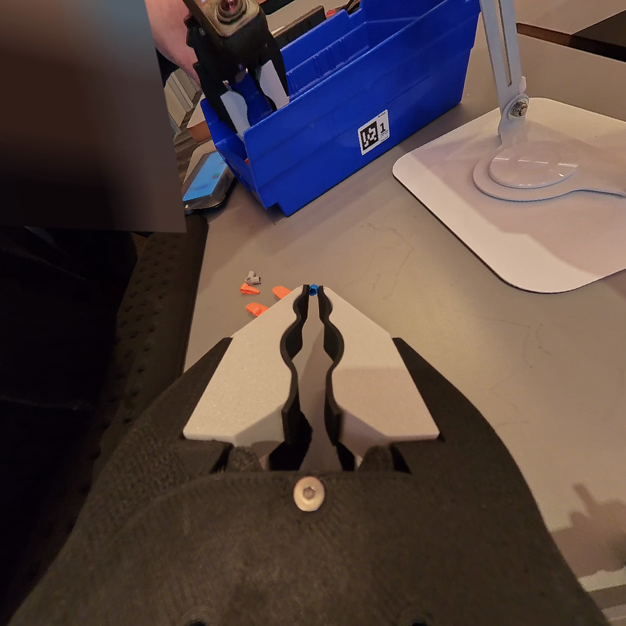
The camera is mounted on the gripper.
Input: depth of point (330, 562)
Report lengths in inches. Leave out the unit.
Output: 1.6
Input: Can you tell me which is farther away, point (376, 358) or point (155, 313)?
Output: point (155, 313)
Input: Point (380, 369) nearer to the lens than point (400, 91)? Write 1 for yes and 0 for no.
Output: 1
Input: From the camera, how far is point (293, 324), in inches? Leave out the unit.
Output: 4.0
